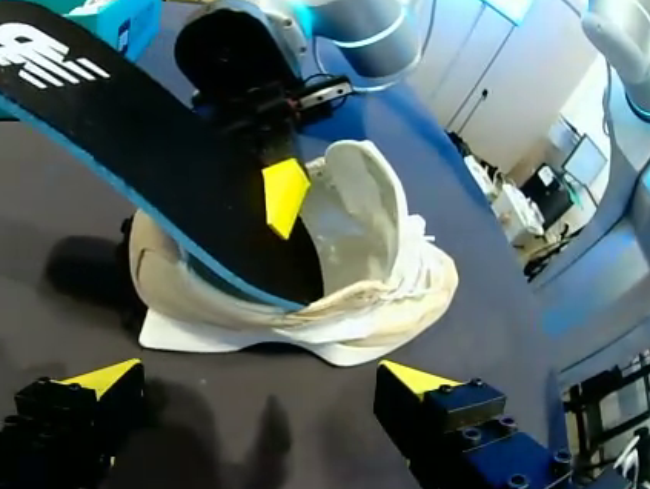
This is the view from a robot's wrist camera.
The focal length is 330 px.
Prompt: pixel (60, 5) further than 200 millimeters from cam
(Y/N)
Response: Y

Prompt: Which of pixel (265, 22) or pixel (375, 140) is the shorter distance from the camera?
Response: pixel (265, 22)

Prompt: Give me the range from the camera to pixel (274, 122). (Unit: mm) Number only.
Response: 208

Prompt: I'd like to know which is nearer the camera: pixel (443, 117) or pixel (355, 20).
Response: pixel (355, 20)

Prompt: Is pixel (466, 374) less than 740 millimeters from the camera? (Y/N)
Response: Y

Prompt: Report the point-to-point distance between pixel (375, 140) and pixel (274, 122). (Unit: mm) Number only.
Response: 329

